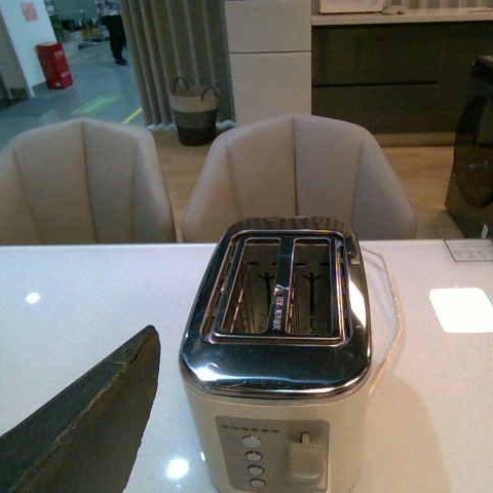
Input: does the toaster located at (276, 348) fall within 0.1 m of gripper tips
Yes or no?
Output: no
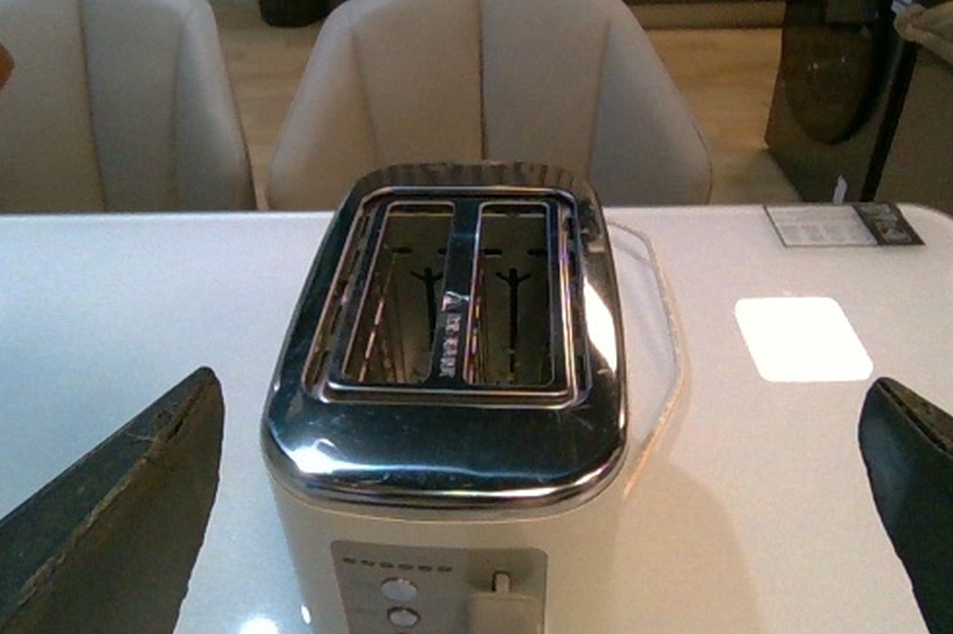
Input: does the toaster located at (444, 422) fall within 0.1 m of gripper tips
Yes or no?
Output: no
